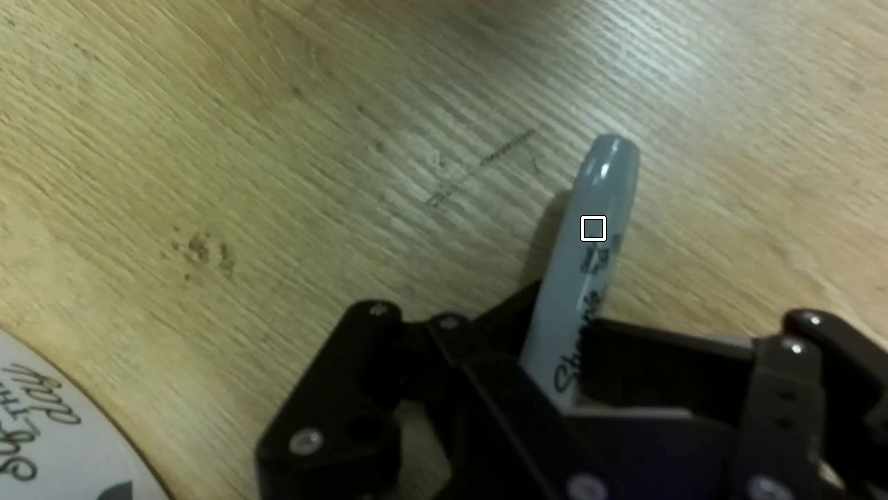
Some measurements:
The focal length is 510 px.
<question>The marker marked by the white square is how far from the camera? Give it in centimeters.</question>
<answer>13.8cm.</answer>
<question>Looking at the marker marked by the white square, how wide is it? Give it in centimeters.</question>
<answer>1.7cm.</answer>
